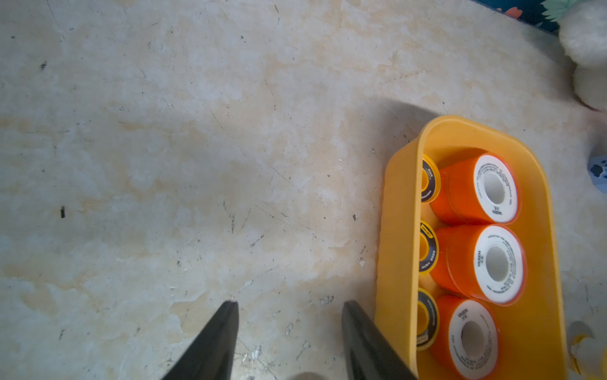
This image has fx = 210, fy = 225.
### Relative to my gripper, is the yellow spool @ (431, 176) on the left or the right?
right

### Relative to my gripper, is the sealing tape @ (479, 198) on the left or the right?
right

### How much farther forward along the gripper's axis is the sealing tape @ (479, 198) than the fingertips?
12.1 cm

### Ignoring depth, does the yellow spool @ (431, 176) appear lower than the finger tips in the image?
no

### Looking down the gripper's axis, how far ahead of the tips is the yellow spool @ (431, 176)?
15.7 cm

